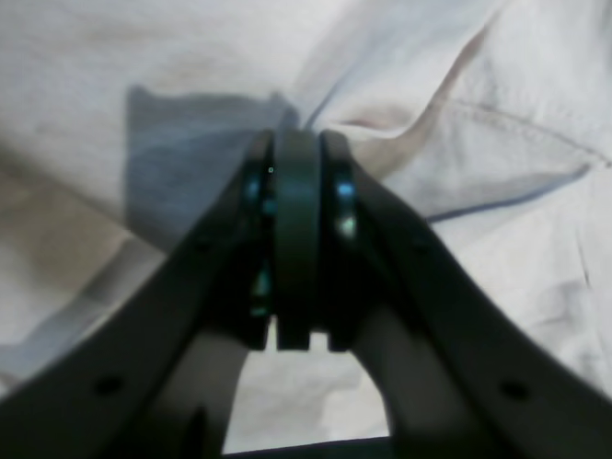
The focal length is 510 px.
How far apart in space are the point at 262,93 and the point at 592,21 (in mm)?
94

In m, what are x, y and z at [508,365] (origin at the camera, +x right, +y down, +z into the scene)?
(0.025, 0.016, 0.062)

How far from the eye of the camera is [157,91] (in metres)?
0.125

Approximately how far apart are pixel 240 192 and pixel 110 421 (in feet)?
0.165

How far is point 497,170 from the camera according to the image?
14.0 cm

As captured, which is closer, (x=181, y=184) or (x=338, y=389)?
(x=181, y=184)

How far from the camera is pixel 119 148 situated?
0.125 m

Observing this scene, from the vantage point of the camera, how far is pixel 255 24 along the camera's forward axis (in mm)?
124

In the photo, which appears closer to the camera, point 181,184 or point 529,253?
point 181,184

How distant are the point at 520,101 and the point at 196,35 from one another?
0.287 feet

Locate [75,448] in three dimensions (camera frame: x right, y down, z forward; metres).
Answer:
(-0.022, 0.021, 0.049)

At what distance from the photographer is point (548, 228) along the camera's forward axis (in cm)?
17.0

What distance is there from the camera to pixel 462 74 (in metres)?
0.136

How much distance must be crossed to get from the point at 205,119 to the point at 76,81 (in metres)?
0.032

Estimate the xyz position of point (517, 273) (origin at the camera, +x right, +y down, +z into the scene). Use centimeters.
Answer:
(7.2, 1.5, 17.3)

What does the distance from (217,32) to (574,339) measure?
0.546 feet

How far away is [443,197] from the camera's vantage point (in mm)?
136

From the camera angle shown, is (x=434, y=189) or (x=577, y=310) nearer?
(x=434, y=189)

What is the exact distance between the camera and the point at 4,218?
141 mm

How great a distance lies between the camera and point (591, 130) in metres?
0.139

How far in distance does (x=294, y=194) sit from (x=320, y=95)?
4.7 cm
